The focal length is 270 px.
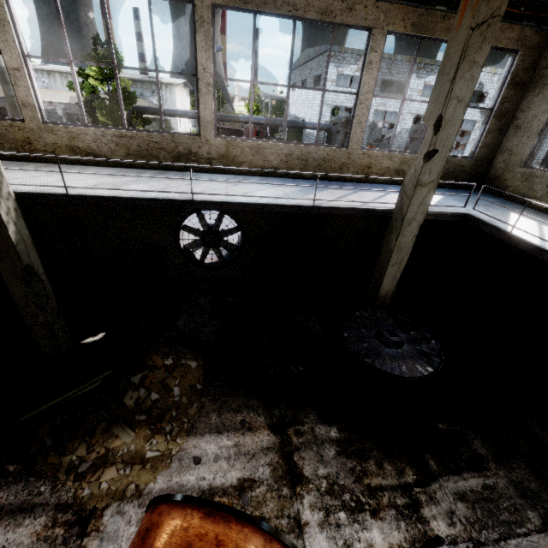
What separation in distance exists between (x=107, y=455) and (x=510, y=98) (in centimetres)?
1301

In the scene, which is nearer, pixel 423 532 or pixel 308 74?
pixel 423 532

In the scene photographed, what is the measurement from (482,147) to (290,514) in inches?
416

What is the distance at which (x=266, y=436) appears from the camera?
5668mm

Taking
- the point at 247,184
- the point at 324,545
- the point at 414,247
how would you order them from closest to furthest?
the point at 324,545
the point at 247,184
the point at 414,247

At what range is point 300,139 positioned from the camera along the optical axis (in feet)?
112

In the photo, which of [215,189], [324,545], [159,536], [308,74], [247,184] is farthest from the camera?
[308,74]

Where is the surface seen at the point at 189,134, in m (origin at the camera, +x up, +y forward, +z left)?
(3.68, 7.20, 2.22)

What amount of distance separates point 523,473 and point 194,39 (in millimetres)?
11559

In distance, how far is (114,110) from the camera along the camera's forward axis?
19.0 m

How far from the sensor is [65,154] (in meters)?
7.03

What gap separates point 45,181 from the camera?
5.75 metres

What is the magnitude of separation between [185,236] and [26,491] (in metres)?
6.96

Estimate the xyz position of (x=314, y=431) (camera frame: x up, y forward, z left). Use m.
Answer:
(-3.36, 5.83, -0.87)

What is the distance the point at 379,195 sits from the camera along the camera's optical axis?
7250 mm

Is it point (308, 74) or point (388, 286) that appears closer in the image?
point (388, 286)

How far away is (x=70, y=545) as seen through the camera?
4078mm

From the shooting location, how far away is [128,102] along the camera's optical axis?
20.0 meters

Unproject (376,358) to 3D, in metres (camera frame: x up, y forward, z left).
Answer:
(-1.67, 5.41, -2.02)

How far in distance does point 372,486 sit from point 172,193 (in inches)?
274

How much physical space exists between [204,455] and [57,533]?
2.28 meters

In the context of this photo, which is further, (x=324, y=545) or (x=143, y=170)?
(x=143, y=170)

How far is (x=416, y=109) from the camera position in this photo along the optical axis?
2820cm
